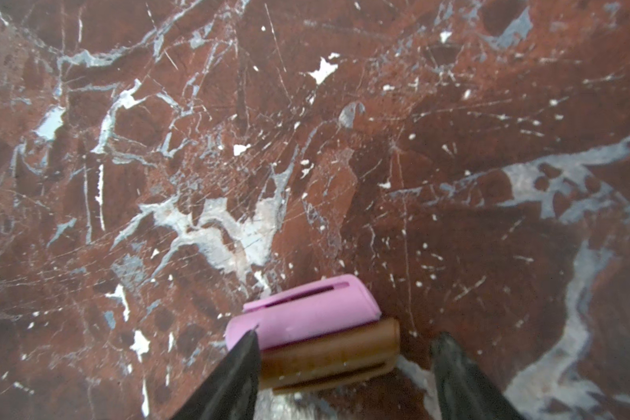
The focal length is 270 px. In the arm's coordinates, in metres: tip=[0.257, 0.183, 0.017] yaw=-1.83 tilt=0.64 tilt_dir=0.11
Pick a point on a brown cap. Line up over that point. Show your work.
Brown cap: pixel (330, 358)
Where the gripper would land: (339, 343)
Error right in the image ~ -0.001 m
Error up in the image ~ -0.002 m
Image right, in the arm's axes = (cos(yaw), sin(yaw)) = (cos(-1.83), sin(-1.83)) = (-0.256, -0.967)
Image up, in the arm's axes = (-sin(yaw), cos(yaw)) = (0.967, -0.256)
Move = error right * image right + error up * image up = -0.001 * (-0.256, -0.967) + (-0.002) * (0.967, -0.256) = (-0.002, 0.001) m
Target = tip + move = (0.257, 0.183) + (-0.002, 0.001) = (0.255, 0.184) m
Length of the move = sqrt((-0.002)**2 + 0.001**2) = 0.002 m
Lined up before moving (within 0.02 m)? 0.002 < 0.02, so yes
